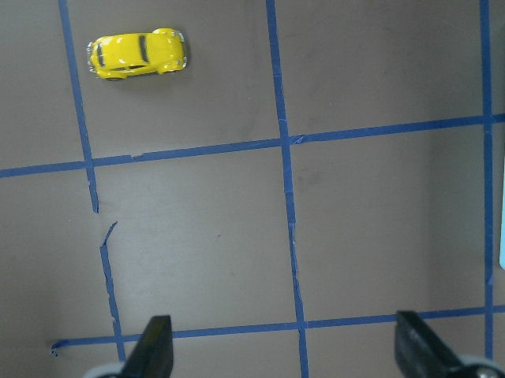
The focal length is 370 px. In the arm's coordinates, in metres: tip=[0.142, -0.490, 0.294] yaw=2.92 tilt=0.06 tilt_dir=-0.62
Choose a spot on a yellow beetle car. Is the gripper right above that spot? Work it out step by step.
Yellow beetle car: pixel (120, 57)
Going straight down, the gripper lands at: (276, 213)
Gap right in the picture ≈ -0.171 m
Gap up in the picture ≈ 0.185 m
Picture right, in the arm's axes = (cos(yaw), sin(yaw)) = (cos(2.92), sin(2.92)) = (-0.976, 0.220)
Picture up, in the arm's axes = (-sin(yaw), cos(yaw)) = (-0.220, -0.976)
Move = gap right × picture right + gap up × picture up = -0.171 × (-0.976, 0.220) + 0.185 × (-0.220, -0.976) = (0.126, -0.218) m
New position = tip + move = (0.142, -0.490) + (0.126, -0.218) = (0.268, -0.708) m
Distance to move = √(0.126² + (-0.218)²) = 0.252 m
Lined up (within 0.02 m)? 0.252 ≥ 0.02, so no
